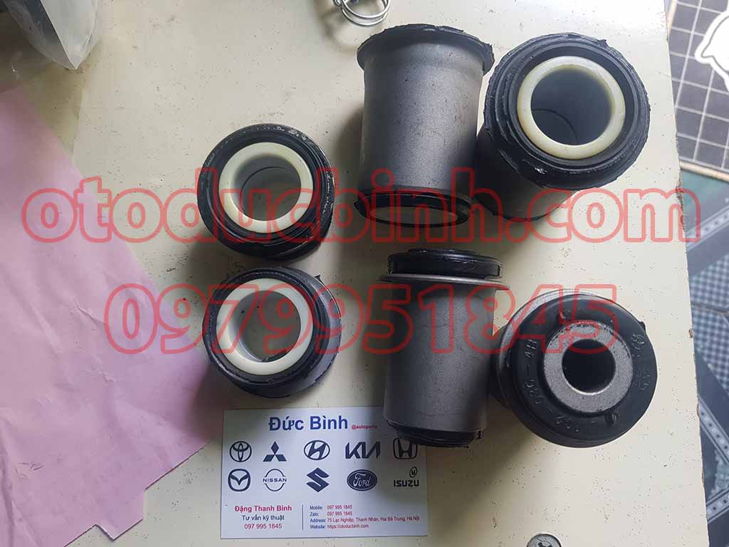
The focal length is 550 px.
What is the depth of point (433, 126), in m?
0.207
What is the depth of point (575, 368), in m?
0.181
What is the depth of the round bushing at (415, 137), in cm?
23.7
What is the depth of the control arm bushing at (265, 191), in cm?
24.5
